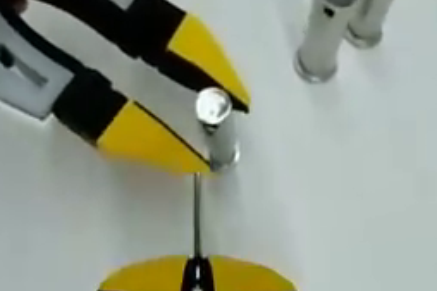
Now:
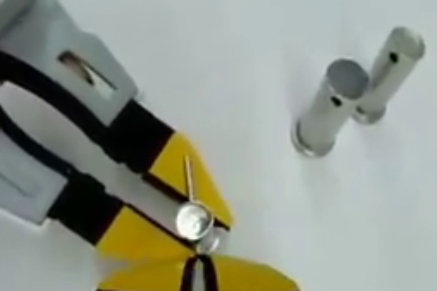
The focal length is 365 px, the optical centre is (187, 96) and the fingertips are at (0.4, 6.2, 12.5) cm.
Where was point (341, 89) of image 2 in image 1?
[332, 0]
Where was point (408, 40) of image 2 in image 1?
out of view
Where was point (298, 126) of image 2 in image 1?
[299, 56]
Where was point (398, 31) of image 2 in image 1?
out of view
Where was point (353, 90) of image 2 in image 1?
[344, 1]
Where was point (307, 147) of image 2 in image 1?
[309, 73]
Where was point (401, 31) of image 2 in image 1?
out of view
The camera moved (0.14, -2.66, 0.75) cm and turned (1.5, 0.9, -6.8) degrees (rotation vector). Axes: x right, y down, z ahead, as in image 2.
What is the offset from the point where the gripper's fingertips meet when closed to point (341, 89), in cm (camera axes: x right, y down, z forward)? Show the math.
Match in image 1: (332, 0)
Lens distortion: too large to triangulate
Estimated depth ≈ 13.7 cm
Right of the camera ≈ 6.2 cm
Down from the camera ≈ -0.3 cm
Offset = (right, down, depth) − fingertips = (6.2, -0.3, 13.7) − (0.4, 6.2, 12.5) = (5.8, -6.5, 1.2) cm
Between the fingers? no
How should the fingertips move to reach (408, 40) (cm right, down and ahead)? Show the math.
Match in image 1: out of view, so can't triangulate
Estimated depth ≈ 14.6 cm
Right of the camera ≈ 10.3 cm
Down from the camera ≈ -2.6 cm
Offset = (right, down, depth) − fingertips = (10.3, -2.6, 14.6) − (0.4, 6.2, 12.5) = (9.9, -8.8, 2.1) cm
Between the fingers? no
